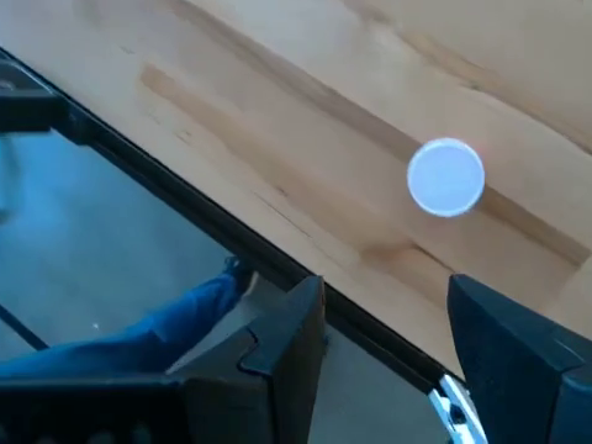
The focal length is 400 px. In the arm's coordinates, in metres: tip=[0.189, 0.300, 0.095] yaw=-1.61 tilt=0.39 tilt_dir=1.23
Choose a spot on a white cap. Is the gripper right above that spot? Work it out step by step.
White cap: pixel (447, 176)
Where the gripper would land: (450, 212)
Offset right in the image ≈ 0.006 m
Offset up in the image ≈ 0.026 m
Image right, in the arm's axes = (cos(yaw), sin(yaw)) = (cos(-1.61), sin(-1.61)) = (-0.039, -0.999)
Image up, in the arm's axes = (-sin(yaw), cos(yaw)) = (0.999, -0.039)
Move = offset right * image right + offset up * image up = 0.006 * (-0.039, -0.999) + 0.026 * (0.999, -0.039) = (0.026, -0.007) m
New position = tip + move = (0.189, 0.300) + (0.026, -0.007) = (0.215, 0.293) m
Length of the move = sqrt(0.026^2 + (-0.007)^2) = 0.027 m
Lined up (within 0.02 m)? 0.027 >= 0.02, so no
